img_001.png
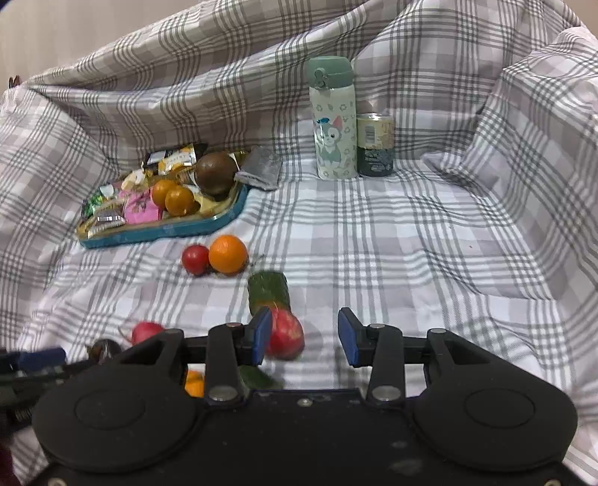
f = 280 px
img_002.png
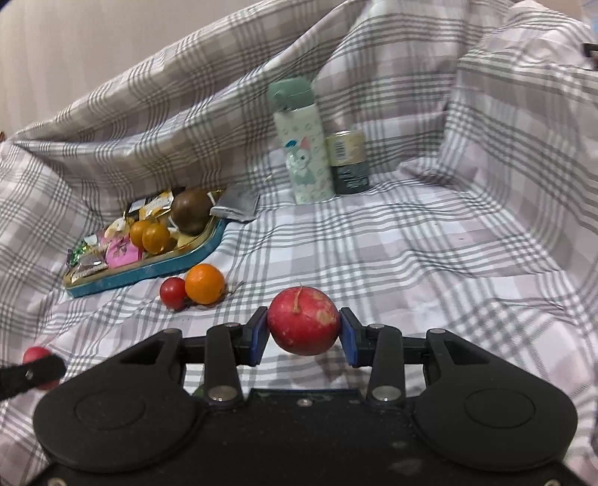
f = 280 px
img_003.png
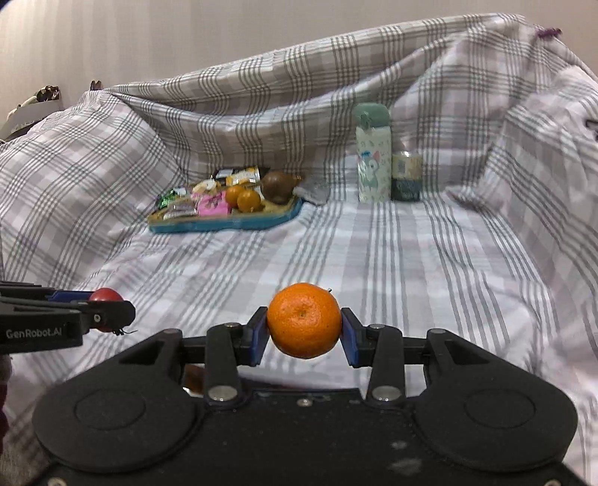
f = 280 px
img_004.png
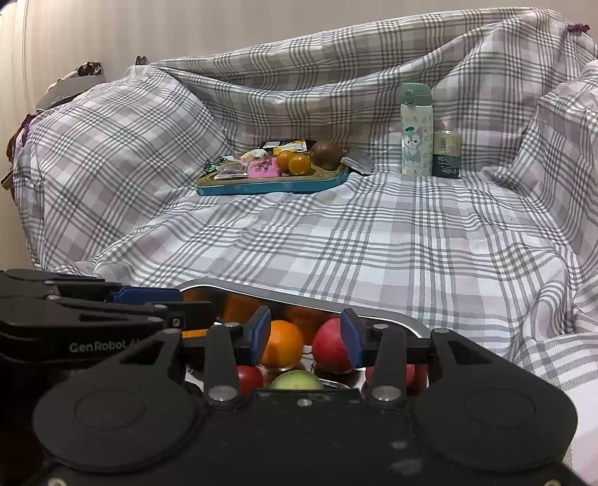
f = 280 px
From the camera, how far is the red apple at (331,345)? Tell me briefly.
18.1 cm or so.
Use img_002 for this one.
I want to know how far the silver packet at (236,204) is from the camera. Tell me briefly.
Somewhere near 40.1 cm.
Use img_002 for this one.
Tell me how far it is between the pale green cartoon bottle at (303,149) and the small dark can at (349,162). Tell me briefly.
7.0 cm
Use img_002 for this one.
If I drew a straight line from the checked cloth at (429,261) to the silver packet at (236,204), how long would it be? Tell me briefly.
Just about 28.1 cm.
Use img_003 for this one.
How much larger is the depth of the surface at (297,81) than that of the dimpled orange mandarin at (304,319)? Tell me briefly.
It's 38.6 cm farther away.
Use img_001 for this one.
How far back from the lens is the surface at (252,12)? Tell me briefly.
Approximately 30.4 cm.
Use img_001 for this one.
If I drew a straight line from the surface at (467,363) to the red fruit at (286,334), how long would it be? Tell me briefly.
Roughly 14.2 cm.
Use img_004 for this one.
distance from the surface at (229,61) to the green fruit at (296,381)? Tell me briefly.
It's about 67.6 cm.
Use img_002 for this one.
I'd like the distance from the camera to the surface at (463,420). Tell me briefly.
About 4.3 cm.
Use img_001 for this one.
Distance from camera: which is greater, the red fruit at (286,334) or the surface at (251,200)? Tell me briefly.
The surface at (251,200) lies farther out.
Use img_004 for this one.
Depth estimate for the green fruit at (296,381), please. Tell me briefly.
It's roughly 16.1 cm from the lens.
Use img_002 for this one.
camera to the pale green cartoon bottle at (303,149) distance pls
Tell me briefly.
37.1 cm or so.
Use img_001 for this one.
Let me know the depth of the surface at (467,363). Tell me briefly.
Around 7.1 cm.
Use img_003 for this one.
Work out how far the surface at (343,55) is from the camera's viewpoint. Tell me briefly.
44.9 cm.
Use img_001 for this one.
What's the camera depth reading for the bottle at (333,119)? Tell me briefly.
35.3 cm or so.
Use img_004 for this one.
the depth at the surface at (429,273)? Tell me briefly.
Its depth is about 25.8 cm.
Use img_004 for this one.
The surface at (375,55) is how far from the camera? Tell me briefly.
It's about 48.3 cm away.
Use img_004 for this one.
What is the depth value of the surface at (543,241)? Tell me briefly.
25.9 cm.
